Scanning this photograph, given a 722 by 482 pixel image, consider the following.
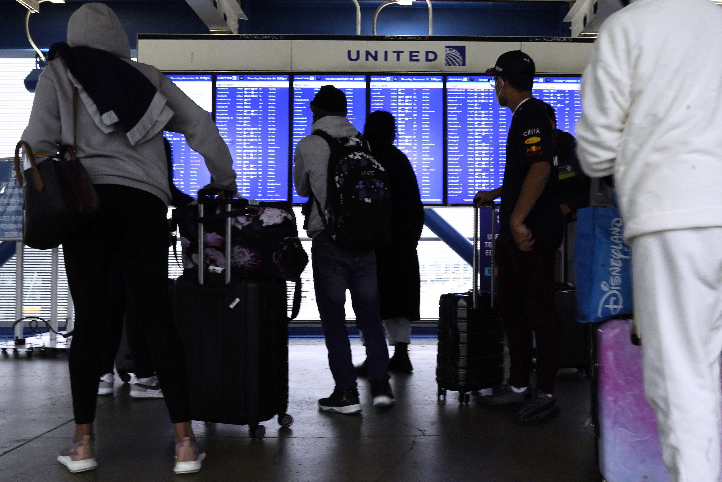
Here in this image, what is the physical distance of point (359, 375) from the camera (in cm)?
424

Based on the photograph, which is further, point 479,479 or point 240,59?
point 240,59

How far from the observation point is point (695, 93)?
4.71 feet

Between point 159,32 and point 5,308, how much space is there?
11.7 feet

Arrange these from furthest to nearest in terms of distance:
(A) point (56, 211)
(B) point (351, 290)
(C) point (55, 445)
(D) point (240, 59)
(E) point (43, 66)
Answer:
(E) point (43, 66)
(D) point (240, 59)
(B) point (351, 290)
(C) point (55, 445)
(A) point (56, 211)

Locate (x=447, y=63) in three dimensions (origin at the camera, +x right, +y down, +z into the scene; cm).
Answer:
(74, -153, 571)

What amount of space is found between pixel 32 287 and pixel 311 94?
408 cm

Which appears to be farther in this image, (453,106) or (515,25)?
(515,25)

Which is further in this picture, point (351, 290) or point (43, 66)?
point (43, 66)

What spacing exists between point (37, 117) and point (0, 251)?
5945 mm

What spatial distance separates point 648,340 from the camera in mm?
1437

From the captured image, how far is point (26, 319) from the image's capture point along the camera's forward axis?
6.71 meters

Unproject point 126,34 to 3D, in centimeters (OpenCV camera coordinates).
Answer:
(-80, -70, 225)

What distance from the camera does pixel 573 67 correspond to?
5.74 m

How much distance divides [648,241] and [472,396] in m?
2.29

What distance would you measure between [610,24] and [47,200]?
165 centimetres

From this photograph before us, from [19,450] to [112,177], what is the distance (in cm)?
116

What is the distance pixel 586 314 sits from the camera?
1.93 metres

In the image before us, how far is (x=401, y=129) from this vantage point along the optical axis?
18.9 ft

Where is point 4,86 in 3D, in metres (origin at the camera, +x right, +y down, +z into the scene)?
(-4.03, -1.75, 7.47)

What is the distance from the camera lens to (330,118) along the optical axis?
3121mm

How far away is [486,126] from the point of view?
575 centimetres

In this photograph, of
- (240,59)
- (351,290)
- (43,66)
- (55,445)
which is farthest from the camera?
(43,66)
